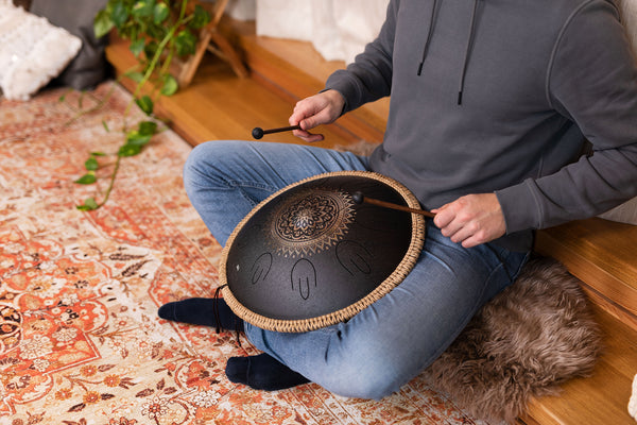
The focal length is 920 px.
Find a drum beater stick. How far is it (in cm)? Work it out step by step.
Pixel: (389, 205)
Edge pixels: (351, 196), (434, 216)
Apparent size = √((434 − 351)² + (216 − 196)²) = 85 px
Real size ≈ 14.9 cm
Distance from the camera = focal length × real size ÷ apparent size = 920 × 14.9 ÷ 85 = 161.3 cm
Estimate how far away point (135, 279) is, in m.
2.21
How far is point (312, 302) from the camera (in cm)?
172.3
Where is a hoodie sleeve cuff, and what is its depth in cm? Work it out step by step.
Pixel: (519, 207)
Edge pixels: (514, 186), (526, 230)
Apparent size = √((526 − 514)² + (230 − 186)²) = 46 px
Real size ≈ 8.1 cm
Distance from the camera = focal length × real size ÷ apparent size = 920 × 8.1 ÷ 46 = 162.0 cm
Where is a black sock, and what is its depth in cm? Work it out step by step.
Pixel: (201, 312)
Edge pixels: (159, 307), (242, 321)
Apparent size = √((242 − 159)² + (321 − 307)²) = 84 px
Real size ≈ 18.6 cm
Distance from the camera = focal length × real size ÷ apparent size = 920 × 18.6 ÷ 84 = 203.7 cm
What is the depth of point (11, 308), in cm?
209.0
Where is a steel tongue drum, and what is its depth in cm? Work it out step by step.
Pixel: (320, 252)
Edge pixels: (224, 294), (417, 207)
Apparent size = √((417 − 224)² + (294 − 207)²) = 212 px
Real size ≈ 40.6 cm
Distance from the camera = focal length × real size ÷ apparent size = 920 × 40.6 ÷ 212 = 176.2 cm
